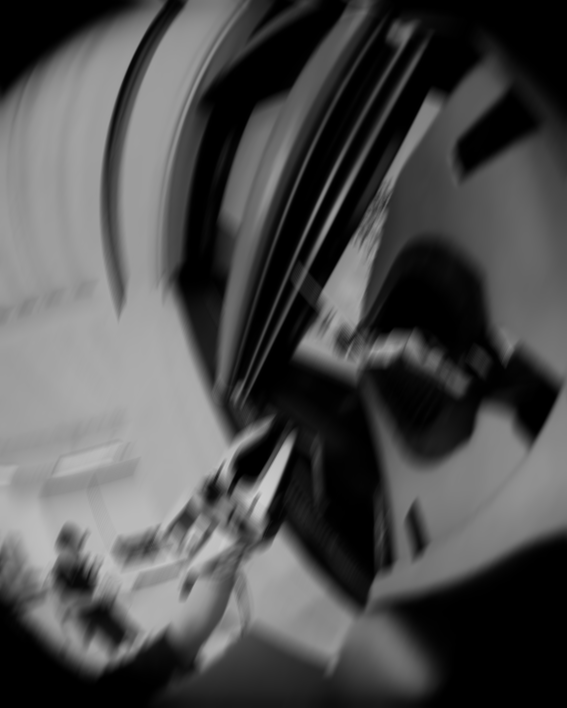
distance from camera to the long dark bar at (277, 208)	13.7 centimeters
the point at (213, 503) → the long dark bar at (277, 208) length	32.7 centimeters
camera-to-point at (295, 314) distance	22.0 centimeters
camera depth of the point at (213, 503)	14.7 centimeters
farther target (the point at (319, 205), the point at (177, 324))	The point at (177, 324)
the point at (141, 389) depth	38.0 centimeters
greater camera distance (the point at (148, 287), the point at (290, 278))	The point at (148, 287)
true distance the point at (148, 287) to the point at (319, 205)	83.8 centimeters
